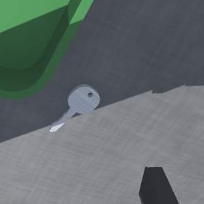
nearer the camera? point column 17, row 121 or point column 203, row 124
Answer:
point column 17, row 121
How far off is point column 62, row 152 from point column 130, row 33? Answer in inches. Digits only.
Answer:
4.4
Depth reading at the key located at column 78, row 103? Answer in inches. Digits only.
Answer:
7.9
Is it the case that point column 62, row 152 is closer to the camera than point column 130, row 33? Write 1 for yes and 0 for no.
Answer:
0
How far away does point column 30, row 78 sit from the point where this was shot? Answer in inches. Digits only.
Answer:
6.4
